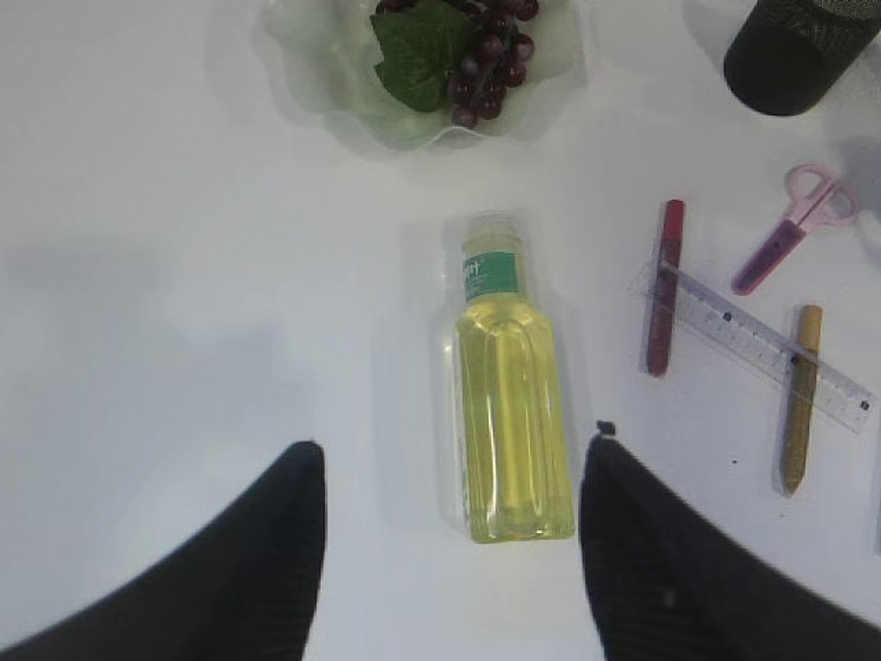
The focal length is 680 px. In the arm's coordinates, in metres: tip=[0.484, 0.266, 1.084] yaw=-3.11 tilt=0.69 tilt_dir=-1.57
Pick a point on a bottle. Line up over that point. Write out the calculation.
Bottle: at (510, 413)
Going straight down, the gripper lands at: (430, 523)
Gap right in the image ≈ 0.045 m
Gap up in the image ≈ 0.062 m
Image right, in the arm's axes = (cos(yaw), sin(yaw)) = (cos(-3.11), sin(-3.11)) = (-1.000, -0.032)
Image up, in the arm's axes = (-sin(yaw), cos(yaw)) = (0.032, -1.000)
Move = gap right × image right + gap up × image up = 0.045 × (-1.000, -0.032) + 0.062 × (0.032, -1.000) = (-0.043, -0.063) m
New position = tip + move = (0.484, 0.266) + (-0.043, -0.063) = (0.441, 0.203) m
Distance to move = √((-0.043)² + (-0.063)²) = 0.076 m
Lined up already (within 0.02 m)? 0.076 ≥ 0.02, so no
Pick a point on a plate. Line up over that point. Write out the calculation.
Plate: at (331, 97)
Going straight down, the gripper lands at: (430, 523)
Gap right in the image ≈ -0.077 m
Gap up in the image ≈ 0.291 m
Image right, in the arm's axes = (cos(yaw), sin(yaw)) = (cos(-3.11), sin(-3.11)) = (-1.000, -0.032)
Image up, in the arm's axes = (-sin(yaw), cos(yaw)) = (0.032, -1.000)
Move = gap right × image right + gap up × image up = -0.077 × (-1.000, -0.032) + 0.291 × (0.032, -1.000) = (0.086, -0.289) m
New position = tip + move = (0.484, 0.266) + (0.086, -0.289) = (0.570, -0.023) m
Distance to move = √(0.086² + (-0.289)²) = 0.302 m
Lined up already (within 0.02 m)? 0.302 ≥ 0.02, so no
